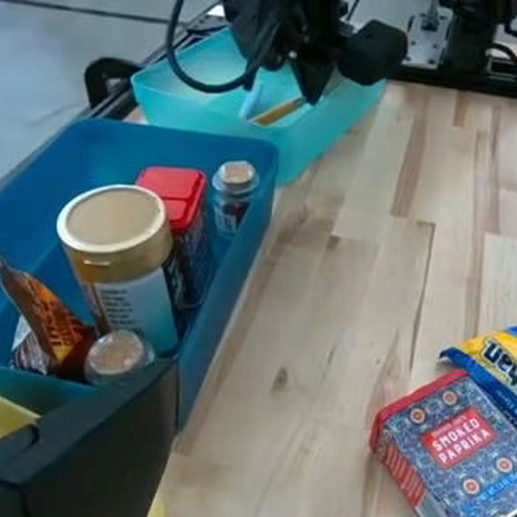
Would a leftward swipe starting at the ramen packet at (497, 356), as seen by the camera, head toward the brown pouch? yes
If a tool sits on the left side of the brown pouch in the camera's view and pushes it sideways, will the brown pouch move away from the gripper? no
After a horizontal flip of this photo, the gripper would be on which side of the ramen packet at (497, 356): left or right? right
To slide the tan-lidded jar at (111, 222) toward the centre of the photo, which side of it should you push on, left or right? left
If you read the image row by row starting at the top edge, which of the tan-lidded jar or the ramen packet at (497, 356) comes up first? the tan-lidded jar
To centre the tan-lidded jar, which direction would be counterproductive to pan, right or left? right
